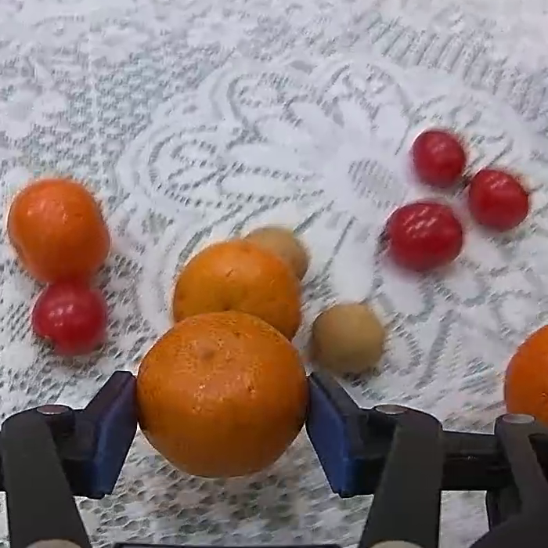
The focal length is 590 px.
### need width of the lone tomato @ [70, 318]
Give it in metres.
About 0.028 m, judging by the image.

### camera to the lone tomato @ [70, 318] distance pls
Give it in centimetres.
It's 20.5 cm away.

